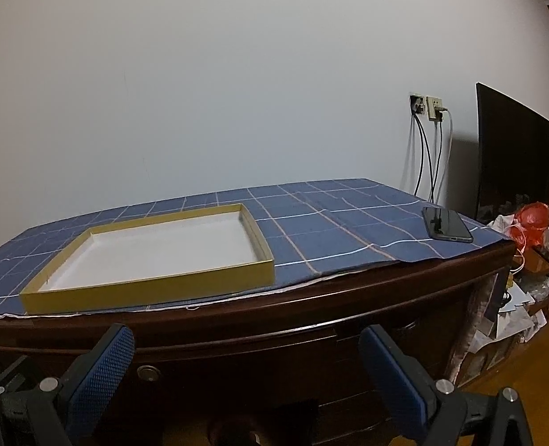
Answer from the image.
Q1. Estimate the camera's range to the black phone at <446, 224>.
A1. about 40.3 cm

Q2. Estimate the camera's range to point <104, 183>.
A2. about 70.2 cm

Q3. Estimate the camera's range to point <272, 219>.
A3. about 48.7 cm

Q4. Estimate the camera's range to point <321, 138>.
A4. about 80.5 cm

